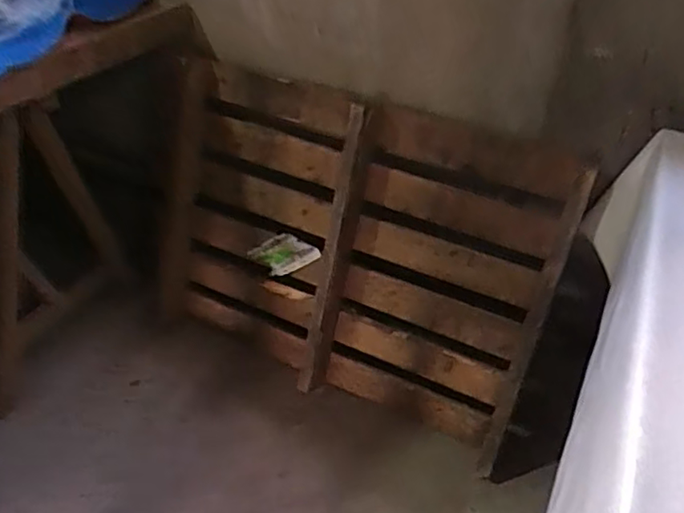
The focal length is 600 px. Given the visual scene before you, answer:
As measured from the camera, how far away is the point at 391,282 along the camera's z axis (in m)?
1.370

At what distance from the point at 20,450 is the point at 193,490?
1.298 feet

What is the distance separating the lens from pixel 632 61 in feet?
3.276

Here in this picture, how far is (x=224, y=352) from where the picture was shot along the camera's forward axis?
61.72 inches

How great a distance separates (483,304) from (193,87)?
0.815 meters

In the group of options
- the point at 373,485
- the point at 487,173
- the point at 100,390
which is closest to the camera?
the point at 487,173

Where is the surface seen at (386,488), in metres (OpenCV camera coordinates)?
(0.099, 0.517, 1.322)

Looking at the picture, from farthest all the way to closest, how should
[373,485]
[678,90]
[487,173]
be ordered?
[373,485] → [487,173] → [678,90]

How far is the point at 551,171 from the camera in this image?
3.737 feet

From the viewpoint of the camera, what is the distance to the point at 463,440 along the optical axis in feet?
4.443

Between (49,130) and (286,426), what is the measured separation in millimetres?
814

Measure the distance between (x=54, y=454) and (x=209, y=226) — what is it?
63.0 centimetres

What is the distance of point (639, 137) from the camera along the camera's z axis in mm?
1058

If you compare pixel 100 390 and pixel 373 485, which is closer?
pixel 373 485

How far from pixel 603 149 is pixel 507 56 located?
33.6 centimetres

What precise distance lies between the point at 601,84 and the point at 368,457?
0.930 metres

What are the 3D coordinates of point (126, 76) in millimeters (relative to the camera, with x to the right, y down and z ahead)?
(-493, -413, 1387)

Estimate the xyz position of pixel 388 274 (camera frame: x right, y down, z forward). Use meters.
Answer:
(0.107, 0.041, 1.359)

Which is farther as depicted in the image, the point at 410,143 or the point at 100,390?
the point at 100,390

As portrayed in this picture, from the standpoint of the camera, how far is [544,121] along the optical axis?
3.677ft

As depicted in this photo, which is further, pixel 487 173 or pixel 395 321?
pixel 395 321

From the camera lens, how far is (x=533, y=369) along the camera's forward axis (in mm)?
1361

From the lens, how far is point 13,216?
1.394 m
